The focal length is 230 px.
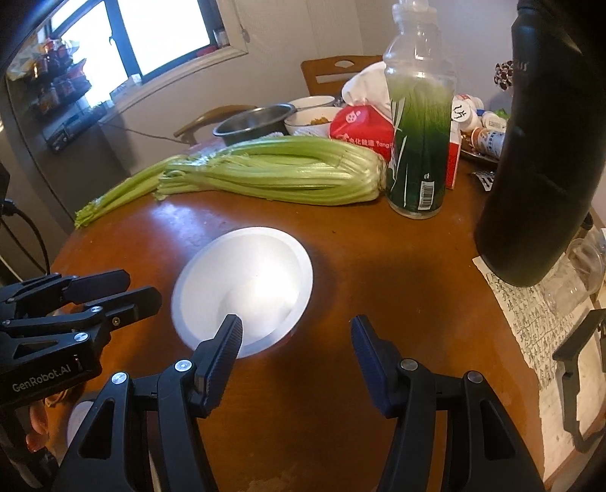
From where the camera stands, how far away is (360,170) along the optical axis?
223mm

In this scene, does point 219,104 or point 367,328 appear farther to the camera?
point 219,104

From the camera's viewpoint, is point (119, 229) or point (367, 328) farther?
point (119, 229)

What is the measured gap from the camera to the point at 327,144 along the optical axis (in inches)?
9.06

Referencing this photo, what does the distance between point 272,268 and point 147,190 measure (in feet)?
1.351

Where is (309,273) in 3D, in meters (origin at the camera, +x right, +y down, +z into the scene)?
(0.006, 0.010, 0.151)

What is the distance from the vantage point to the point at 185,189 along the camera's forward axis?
1.200 feet

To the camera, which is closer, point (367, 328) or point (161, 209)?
point (367, 328)

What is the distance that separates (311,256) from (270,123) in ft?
0.855

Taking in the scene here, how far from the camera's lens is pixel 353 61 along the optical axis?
776 mm

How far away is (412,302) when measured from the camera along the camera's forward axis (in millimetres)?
178

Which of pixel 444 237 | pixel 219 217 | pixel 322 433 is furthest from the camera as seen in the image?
pixel 219 217

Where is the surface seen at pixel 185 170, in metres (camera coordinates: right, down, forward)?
(-0.193, -0.149, 0.339)

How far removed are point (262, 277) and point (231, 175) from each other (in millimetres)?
163

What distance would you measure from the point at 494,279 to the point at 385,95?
10.10 inches

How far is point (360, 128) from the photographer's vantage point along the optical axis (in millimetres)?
260

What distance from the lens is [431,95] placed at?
12.9 cm

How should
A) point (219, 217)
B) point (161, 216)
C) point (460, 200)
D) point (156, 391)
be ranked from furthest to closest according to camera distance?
point (161, 216)
point (219, 217)
point (460, 200)
point (156, 391)

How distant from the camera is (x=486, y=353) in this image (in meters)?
0.132

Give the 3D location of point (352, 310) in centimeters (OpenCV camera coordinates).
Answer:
(4.3, 4.3, 18.6)

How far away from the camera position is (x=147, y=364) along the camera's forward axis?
0.182m

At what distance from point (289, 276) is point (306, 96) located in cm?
124.9

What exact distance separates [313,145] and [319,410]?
253 mm
